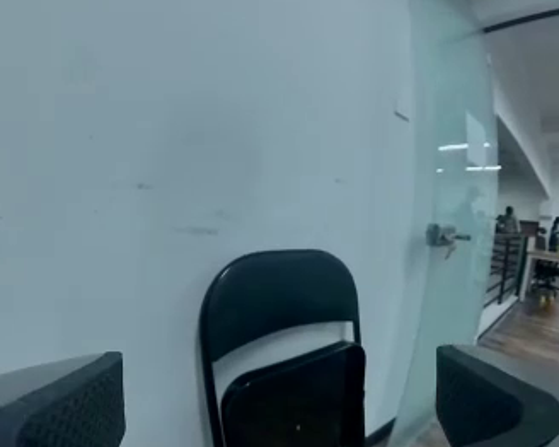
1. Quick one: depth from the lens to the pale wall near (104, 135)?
About 40.8cm
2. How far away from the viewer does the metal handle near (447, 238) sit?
About 79.9cm
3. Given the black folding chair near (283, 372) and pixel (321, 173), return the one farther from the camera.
Pixel (321, 173)
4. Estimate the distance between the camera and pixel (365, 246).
About 78.1cm
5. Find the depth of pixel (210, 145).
About 51.4cm
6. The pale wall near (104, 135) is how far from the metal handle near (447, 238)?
About 100.1cm
